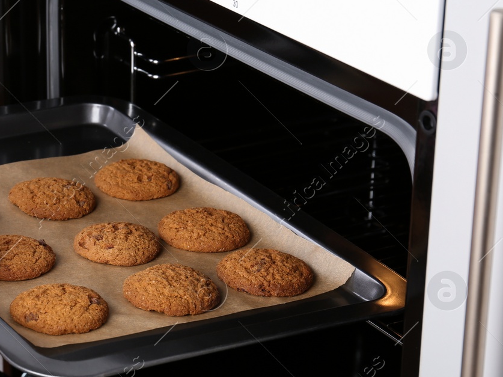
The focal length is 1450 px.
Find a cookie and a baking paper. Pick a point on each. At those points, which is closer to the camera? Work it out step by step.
Cookie: at (59, 309), depth ≈ 115.7 cm
Baking paper: at (133, 214), depth ≈ 136.0 cm
Comparison: 115.7 < 136.0
Closer to the camera: cookie
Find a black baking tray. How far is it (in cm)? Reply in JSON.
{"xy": [85, 136], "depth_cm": 146.5}
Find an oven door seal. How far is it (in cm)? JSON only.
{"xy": [217, 42], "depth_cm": 120.0}
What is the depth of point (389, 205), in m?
1.39
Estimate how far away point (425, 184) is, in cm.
98.7
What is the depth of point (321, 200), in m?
1.41
